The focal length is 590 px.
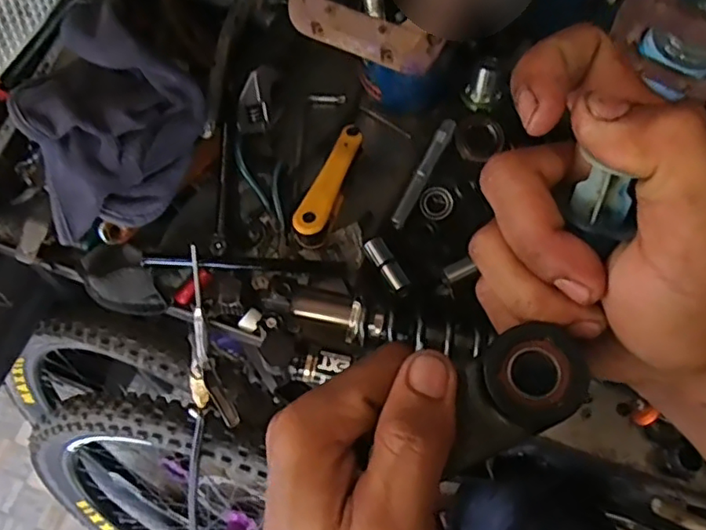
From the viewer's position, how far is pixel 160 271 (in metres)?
0.53

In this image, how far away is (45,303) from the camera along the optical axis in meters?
0.81

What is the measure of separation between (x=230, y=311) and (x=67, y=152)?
189mm

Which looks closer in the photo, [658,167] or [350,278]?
[658,167]

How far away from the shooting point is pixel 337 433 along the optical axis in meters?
0.21

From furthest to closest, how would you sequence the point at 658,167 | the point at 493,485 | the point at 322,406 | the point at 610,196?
the point at 493,485 > the point at 322,406 > the point at 610,196 > the point at 658,167

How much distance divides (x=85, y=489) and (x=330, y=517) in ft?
3.28

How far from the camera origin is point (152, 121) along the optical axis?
1.681 feet

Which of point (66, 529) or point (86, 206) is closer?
point (86, 206)

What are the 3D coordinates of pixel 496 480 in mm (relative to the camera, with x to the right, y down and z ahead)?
(177, 268, 737)

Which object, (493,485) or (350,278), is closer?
(350,278)

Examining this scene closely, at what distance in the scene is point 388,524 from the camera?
0.609 feet

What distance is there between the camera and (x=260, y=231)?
0.57 metres

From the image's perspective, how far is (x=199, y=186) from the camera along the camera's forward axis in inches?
22.49

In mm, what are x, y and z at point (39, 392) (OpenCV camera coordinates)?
(-548, 223, 1040)

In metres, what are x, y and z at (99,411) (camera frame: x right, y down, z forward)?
(-0.326, 0.188, 0.763)

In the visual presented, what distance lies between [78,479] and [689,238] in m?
1.08

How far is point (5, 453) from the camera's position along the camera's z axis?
52.05 inches

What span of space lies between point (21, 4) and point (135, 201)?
19.6cm

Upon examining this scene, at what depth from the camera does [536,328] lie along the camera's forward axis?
0.685 feet

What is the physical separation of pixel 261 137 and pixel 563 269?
0.47 meters

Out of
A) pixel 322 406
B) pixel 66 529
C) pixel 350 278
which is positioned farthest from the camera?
pixel 66 529

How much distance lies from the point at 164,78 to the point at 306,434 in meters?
0.39
